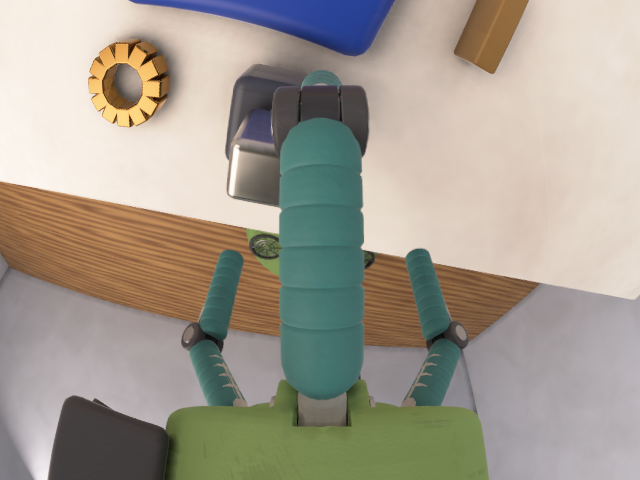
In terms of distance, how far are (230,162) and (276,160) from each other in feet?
0.07

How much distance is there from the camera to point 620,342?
1.01 metres

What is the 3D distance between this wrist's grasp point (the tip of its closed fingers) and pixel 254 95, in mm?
78

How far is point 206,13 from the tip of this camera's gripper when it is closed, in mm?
153

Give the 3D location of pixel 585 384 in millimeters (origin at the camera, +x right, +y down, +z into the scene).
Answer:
(1745, 950, 1166)

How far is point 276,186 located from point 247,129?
0.097 ft

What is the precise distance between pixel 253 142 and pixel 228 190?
2.8 cm

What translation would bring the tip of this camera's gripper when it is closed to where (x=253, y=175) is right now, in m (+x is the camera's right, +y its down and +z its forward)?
(-0.031, -0.017, -0.008)

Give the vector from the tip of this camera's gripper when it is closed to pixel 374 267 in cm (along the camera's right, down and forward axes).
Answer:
(29.9, 16.4, 144.6)

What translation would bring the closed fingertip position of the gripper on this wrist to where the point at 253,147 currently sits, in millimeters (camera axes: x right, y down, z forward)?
(-30, -27, -17)

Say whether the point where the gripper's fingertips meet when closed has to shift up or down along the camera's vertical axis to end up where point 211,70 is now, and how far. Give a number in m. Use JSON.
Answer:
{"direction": "up", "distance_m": 0.115}

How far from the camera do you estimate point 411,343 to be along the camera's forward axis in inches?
93.27

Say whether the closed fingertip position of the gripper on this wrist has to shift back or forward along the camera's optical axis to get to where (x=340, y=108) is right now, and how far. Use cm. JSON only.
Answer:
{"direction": "back", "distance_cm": 8.8}

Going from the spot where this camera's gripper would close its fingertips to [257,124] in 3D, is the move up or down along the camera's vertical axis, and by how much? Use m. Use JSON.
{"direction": "up", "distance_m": 0.042}

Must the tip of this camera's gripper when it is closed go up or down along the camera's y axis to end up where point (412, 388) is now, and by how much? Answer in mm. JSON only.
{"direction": "down", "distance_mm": 66}

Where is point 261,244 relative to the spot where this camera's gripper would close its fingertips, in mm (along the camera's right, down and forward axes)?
(-222, 29, 946)

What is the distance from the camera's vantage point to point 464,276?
167.3 cm

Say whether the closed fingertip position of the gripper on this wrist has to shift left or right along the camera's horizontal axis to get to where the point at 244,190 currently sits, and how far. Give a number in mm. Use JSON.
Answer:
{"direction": "left", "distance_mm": 37}

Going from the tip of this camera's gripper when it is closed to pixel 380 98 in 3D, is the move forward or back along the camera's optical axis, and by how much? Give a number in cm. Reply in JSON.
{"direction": "forward", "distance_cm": 7.1}

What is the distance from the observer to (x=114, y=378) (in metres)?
1.52
